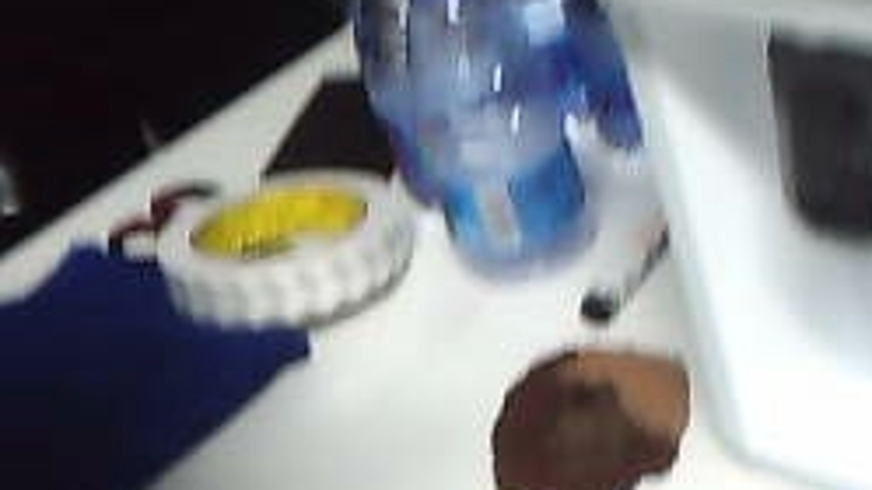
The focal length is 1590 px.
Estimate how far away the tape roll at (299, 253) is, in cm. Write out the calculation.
True size ~ 11.4 cm
Edge pixels: (159, 248), (411, 248)
Apparent size = 411 - 159 = 252 px
Distance from the camera = focal length * true size / apparent size = 1590 * 11.4 / 252 = 71.9 cm
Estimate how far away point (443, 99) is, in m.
0.677
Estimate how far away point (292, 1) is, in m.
1.263
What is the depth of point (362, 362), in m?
0.694
